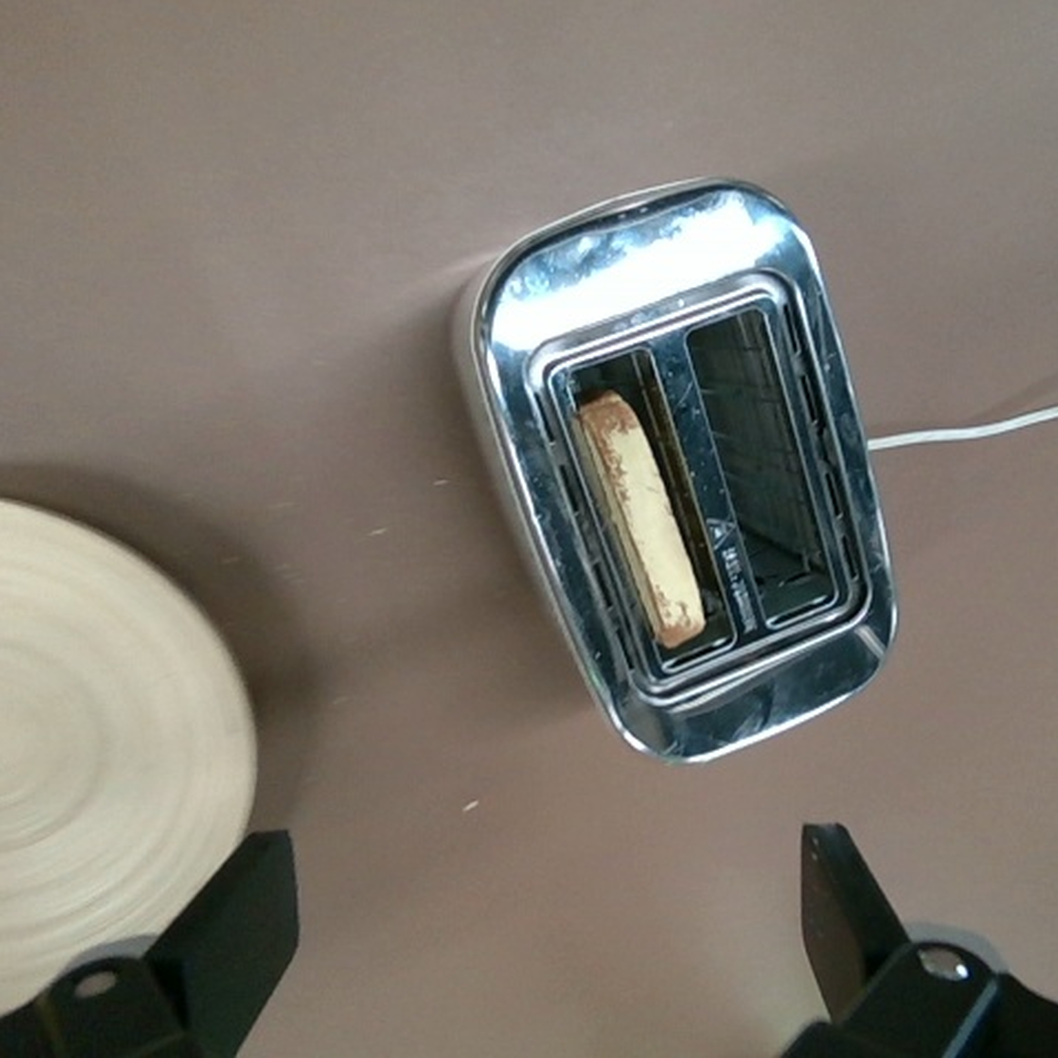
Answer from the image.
Prompt: With the gripper opened to 0.2 m, will the toaster fit between the fingers?
Response: Yes.

Prompt: With the gripper opened to 0.057 m, will the bread slice fit between the fingers?
Response: Yes.

Prompt: What would the bread slice measure tip to tip? Round it.
Response: 0.11 m.

Prompt: what depth is the toaster at
Round it.
Response: 0.36 m.

Prompt: Any idea how far the toaster seen at 658,392 is from the bread slice seen at 618,454? Round it.
Response: 0.03 m.

Prompt: How far off is the bread slice from whoever took this picture? Round it.
Response: 0.35 m.

Prompt: How long is the toaster from one end to the other? Round it.
Response: 0.24 m.

